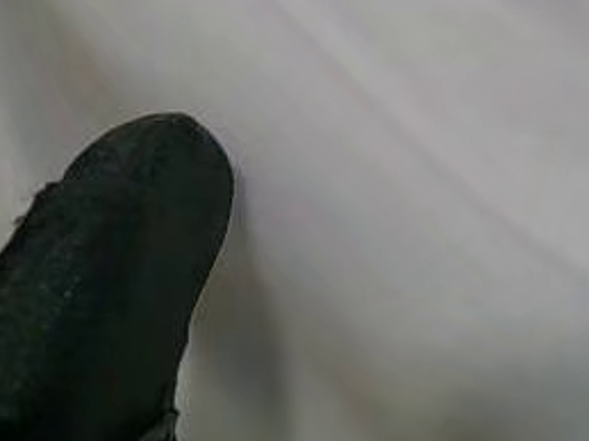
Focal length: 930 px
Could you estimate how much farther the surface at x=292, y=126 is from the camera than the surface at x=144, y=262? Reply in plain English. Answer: How much farther the surface at x=292, y=126 is than the surface at x=144, y=262 from the camera: 3.6 centimetres.
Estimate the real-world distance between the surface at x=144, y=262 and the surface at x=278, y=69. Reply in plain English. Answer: Measured in 3D, the distance from the surface at x=144, y=262 to the surface at x=278, y=69 is 4.9 centimetres.
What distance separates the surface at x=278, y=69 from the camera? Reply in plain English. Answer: From where the picture was taken, the surface at x=278, y=69 is about 12.0 centimetres away.
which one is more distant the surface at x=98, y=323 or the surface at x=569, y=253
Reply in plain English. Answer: Seen from the camera, of the surface at x=98, y=323 and the surface at x=569, y=253 the further one is the surface at x=569, y=253.
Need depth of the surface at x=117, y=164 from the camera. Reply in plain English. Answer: The surface at x=117, y=164 has a depth from the camera of 8.6 centimetres.
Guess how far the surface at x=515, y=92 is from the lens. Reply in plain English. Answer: Seen from the camera, the surface at x=515, y=92 lies at a depth of 11.8 centimetres.
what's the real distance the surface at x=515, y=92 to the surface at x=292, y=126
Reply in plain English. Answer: From the surface at x=515, y=92 to the surface at x=292, y=126 it is 3.0 centimetres.
